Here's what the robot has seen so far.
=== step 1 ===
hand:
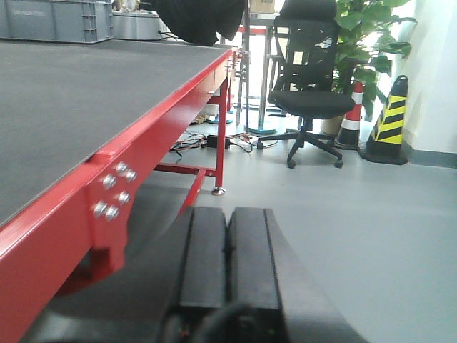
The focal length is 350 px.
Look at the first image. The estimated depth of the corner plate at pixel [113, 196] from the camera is 0.49 metres.
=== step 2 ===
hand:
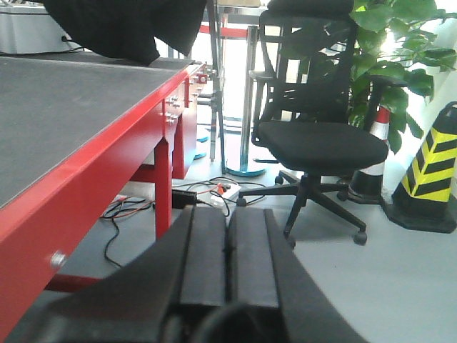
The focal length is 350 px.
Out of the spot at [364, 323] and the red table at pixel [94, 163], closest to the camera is the red table at pixel [94, 163].
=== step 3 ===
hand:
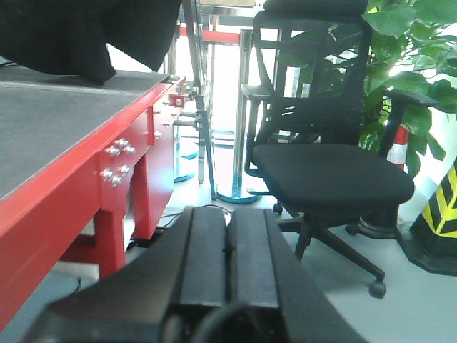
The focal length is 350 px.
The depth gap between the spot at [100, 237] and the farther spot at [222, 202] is 1.28 metres.
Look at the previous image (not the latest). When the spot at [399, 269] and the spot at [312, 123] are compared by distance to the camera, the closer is the spot at [399, 269].
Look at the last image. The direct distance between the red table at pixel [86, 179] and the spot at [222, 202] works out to 1.45 metres.
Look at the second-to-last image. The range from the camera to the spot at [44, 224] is 0.38 metres.
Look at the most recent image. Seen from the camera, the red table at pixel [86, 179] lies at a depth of 0.45 metres.
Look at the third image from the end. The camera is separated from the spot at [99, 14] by 1.80 metres.
